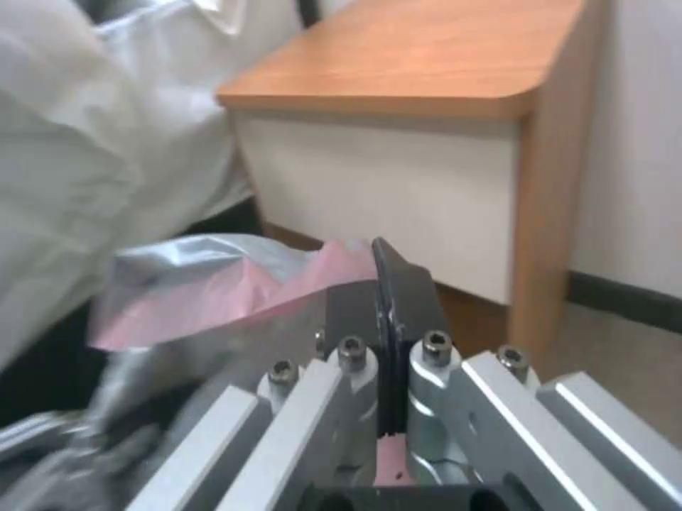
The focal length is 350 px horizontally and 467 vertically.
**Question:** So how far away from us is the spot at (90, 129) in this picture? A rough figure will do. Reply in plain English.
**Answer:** Its depth is about 352 millimetres.

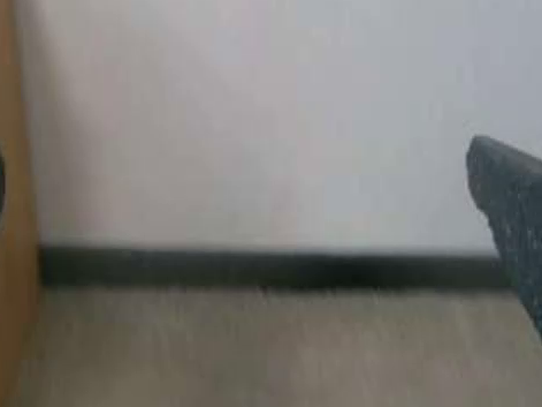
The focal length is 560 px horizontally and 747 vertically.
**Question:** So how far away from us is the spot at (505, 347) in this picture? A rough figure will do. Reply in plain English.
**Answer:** Its depth is about 826 millimetres.

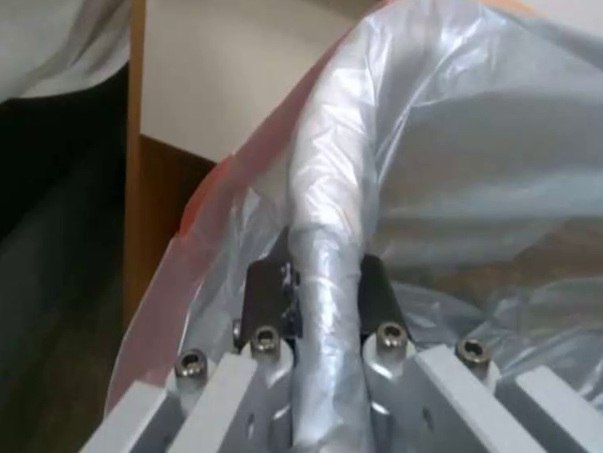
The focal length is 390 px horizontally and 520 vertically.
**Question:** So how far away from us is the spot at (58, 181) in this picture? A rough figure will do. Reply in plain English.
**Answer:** Its depth is about 468 millimetres.

